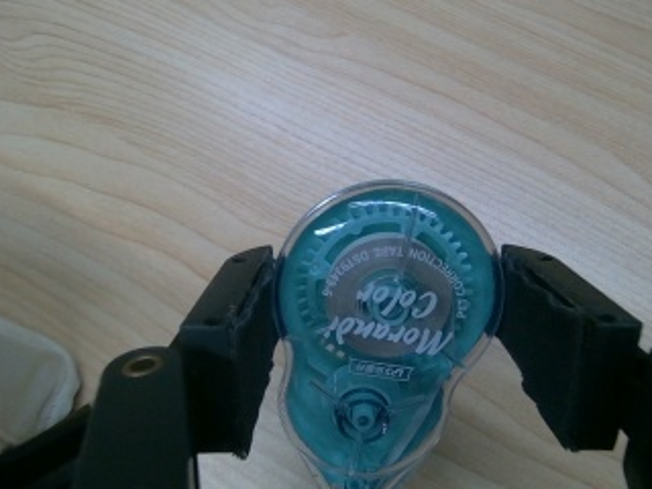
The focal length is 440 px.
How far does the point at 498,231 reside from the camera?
16.9 cm

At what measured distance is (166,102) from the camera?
0.20 meters

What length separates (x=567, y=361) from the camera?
2.72 inches

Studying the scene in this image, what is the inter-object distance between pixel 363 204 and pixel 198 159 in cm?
12.8

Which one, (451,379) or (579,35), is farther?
(579,35)

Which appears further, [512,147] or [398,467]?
[512,147]

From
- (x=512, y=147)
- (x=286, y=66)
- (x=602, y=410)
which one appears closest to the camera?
(x=602, y=410)

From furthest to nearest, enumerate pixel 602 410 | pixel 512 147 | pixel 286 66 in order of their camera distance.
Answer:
pixel 286 66
pixel 512 147
pixel 602 410

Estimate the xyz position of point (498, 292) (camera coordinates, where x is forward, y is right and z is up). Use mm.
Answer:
(84, 34, -9)

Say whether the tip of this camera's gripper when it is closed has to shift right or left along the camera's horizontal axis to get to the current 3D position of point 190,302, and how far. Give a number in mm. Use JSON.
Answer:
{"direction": "left", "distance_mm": 66}

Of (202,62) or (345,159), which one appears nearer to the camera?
(345,159)

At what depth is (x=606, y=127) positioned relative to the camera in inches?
6.99

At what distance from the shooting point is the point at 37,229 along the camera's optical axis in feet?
0.62

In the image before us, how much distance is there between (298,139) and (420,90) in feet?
0.19

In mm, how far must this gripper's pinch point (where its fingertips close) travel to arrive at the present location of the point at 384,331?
34

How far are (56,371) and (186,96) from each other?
0.12 metres

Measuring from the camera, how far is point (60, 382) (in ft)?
0.53

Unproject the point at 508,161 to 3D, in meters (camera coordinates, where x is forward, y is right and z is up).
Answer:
(0.177, 0.075, 0.034)

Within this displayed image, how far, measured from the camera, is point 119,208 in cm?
18.7

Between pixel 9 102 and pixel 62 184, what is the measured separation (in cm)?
5.3

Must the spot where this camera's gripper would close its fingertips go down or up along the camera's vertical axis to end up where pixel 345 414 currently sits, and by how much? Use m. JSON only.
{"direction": "down", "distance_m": 0.022}

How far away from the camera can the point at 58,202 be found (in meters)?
0.19

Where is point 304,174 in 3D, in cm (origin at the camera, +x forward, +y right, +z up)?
(18.4, -0.9, 2.9)

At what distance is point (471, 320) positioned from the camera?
8.1 cm

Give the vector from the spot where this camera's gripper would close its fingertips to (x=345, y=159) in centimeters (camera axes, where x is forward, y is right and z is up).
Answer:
(7.3, -0.6, 4.4)

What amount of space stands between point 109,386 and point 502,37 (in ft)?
0.68

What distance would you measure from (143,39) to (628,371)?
0.754ft
